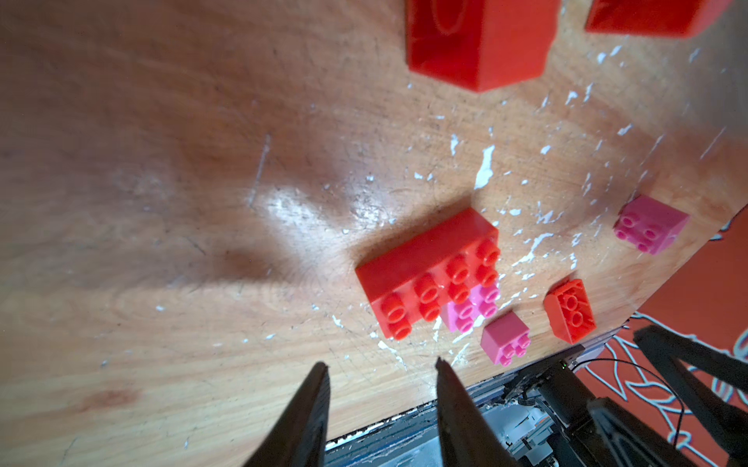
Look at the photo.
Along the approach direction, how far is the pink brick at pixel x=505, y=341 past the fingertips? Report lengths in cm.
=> about 8.5cm
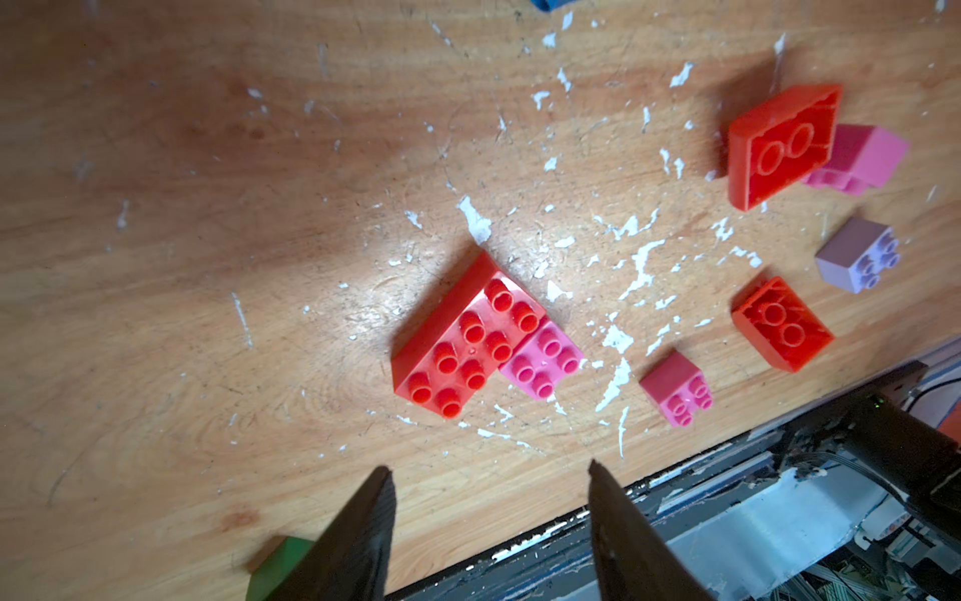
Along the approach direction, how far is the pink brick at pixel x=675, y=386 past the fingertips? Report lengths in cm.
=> about 9.2cm
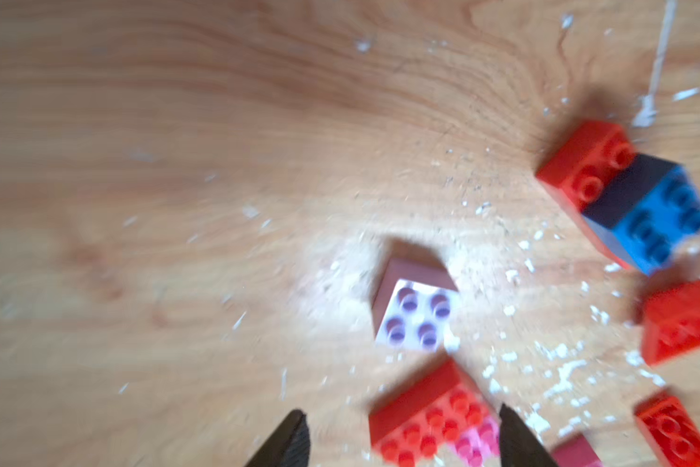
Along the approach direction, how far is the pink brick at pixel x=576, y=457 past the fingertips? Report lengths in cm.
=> about 8.2cm
